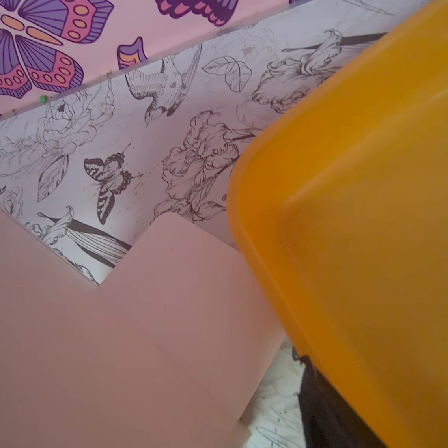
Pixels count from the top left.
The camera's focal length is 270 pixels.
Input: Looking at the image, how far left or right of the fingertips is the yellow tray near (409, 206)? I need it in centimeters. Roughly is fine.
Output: right: 14
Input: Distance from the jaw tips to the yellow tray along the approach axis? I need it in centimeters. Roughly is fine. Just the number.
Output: 11
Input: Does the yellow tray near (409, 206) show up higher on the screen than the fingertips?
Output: yes
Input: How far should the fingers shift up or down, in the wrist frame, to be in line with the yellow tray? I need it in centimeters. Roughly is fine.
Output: up: 2
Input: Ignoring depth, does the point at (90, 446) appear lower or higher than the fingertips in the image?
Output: lower
